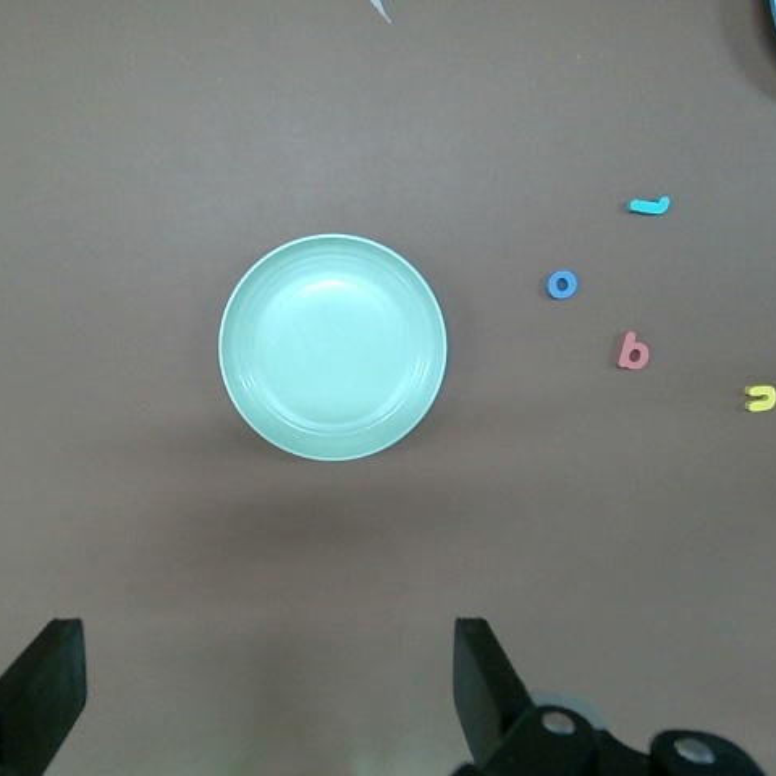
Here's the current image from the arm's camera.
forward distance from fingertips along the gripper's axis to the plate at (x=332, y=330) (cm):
40.6
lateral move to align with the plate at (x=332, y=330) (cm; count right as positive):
+2.9
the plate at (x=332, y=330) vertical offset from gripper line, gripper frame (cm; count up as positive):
+8.4
